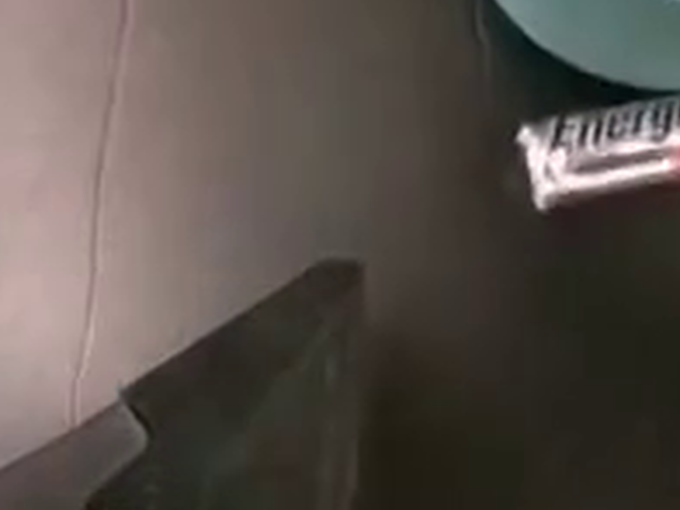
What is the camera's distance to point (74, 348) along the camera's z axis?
13.7 cm

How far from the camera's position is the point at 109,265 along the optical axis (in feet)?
0.453

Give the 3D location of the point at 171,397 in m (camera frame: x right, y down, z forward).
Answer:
(-0.011, 0.009, 0.079)

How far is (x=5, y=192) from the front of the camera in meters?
0.140

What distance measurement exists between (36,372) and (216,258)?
24 millimetres

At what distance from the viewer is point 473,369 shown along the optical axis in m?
0.134

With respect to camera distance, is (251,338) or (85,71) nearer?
(251,338)

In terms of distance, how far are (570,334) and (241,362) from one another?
2.38 inches

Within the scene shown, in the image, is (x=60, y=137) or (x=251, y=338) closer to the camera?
(x=251, y=338)

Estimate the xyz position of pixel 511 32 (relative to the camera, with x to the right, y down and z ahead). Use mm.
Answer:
(22, -28, 137)

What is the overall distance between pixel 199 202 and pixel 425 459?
0.133 feet

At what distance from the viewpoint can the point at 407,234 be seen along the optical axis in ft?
0.446

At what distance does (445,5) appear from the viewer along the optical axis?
0.138 meters

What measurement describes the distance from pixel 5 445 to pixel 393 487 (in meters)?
0.045

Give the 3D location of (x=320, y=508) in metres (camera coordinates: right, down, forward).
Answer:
(-0.001, 0.020, 0.091)

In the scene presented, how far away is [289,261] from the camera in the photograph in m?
0.137

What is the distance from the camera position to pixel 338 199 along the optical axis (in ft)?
0.449

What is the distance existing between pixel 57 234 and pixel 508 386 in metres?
0.056

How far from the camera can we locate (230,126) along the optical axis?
0.454ft

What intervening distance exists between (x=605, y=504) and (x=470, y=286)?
0.030 metres
